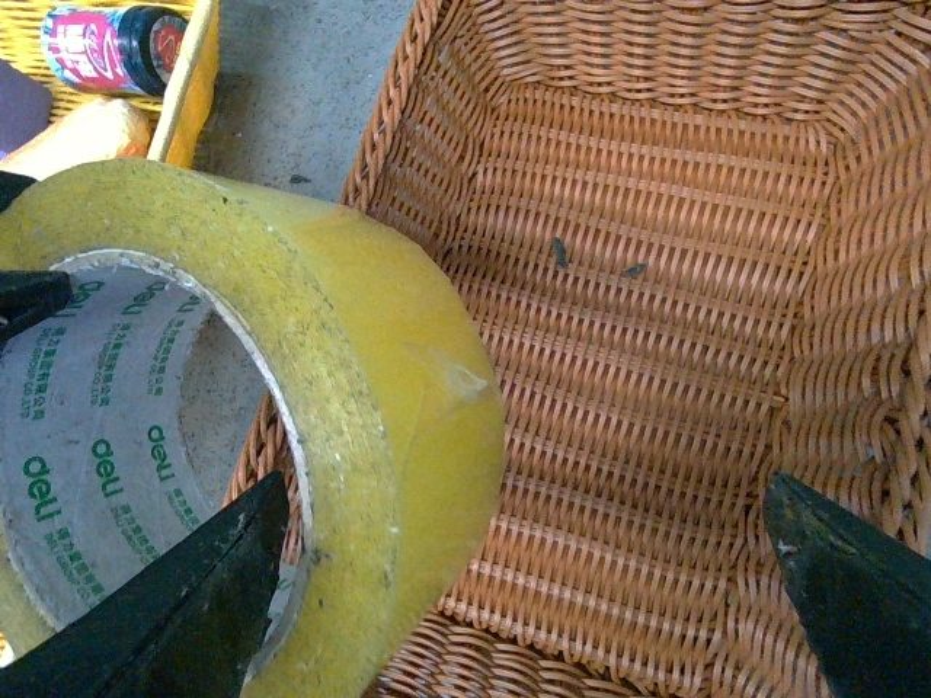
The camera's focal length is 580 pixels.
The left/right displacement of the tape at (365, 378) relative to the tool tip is 0.02 m to the left.
